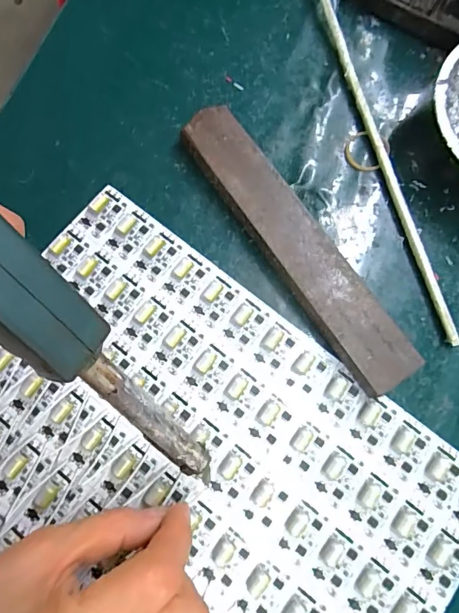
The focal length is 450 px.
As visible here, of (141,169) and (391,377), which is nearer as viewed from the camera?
(391,377)

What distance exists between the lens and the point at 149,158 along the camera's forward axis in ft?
0.943

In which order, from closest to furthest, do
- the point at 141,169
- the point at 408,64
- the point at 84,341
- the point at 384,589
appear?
the point at 84,341 → the point at 384,589 → the point at 141,169 → the point at 408,64

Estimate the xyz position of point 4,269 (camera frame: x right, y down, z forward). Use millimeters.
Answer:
(-73, -12, 139)

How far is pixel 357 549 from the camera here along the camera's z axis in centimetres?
24.8

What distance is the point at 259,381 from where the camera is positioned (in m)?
0.260

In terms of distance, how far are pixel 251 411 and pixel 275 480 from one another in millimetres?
38

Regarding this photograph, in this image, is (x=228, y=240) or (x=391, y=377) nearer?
(x=391, y=377)

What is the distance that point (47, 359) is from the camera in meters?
0.151

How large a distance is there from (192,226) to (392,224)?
0.415ft

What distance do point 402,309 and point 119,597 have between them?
8.27 inches

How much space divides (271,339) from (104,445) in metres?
0.109

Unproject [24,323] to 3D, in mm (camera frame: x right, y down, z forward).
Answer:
(-68, 5, 145)

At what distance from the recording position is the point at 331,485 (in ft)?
0.830

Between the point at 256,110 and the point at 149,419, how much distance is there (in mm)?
218

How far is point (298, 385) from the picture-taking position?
26.2 cm

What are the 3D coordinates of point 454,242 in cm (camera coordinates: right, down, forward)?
(14.0, -4.1, 29.0)

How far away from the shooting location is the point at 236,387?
0.251 metres

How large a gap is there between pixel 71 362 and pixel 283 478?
0.481ft

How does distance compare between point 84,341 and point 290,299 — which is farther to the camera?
point 290,299

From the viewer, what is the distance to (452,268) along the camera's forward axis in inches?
11.33

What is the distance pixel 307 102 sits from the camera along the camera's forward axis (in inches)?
11.95

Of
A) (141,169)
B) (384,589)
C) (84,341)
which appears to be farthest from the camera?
(141,169)
